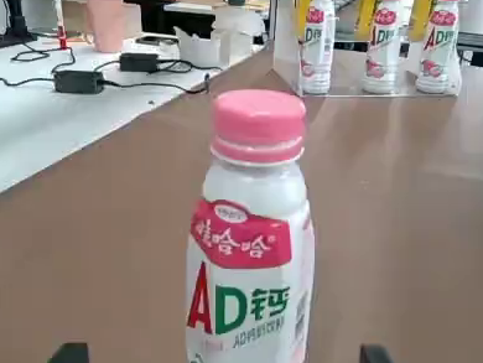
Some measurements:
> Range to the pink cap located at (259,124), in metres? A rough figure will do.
0.19
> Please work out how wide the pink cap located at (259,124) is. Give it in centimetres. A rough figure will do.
4
